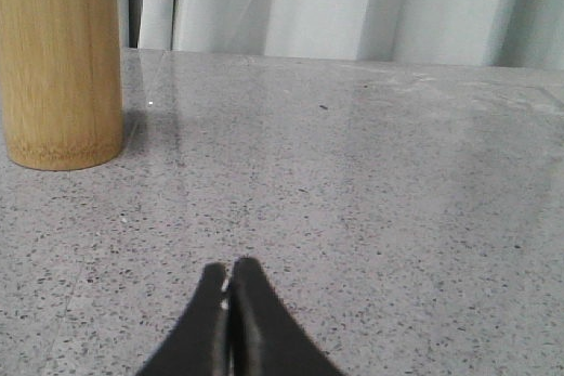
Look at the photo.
[request] To push the bamboo cup off the nearer of the photo's left and right edges, which side of it do I poke, right or left?
[reply] Right.
[request] The bamboo cup lands on which side, left or right, if the image is flipped top-to-bottom?
[reply] Left.
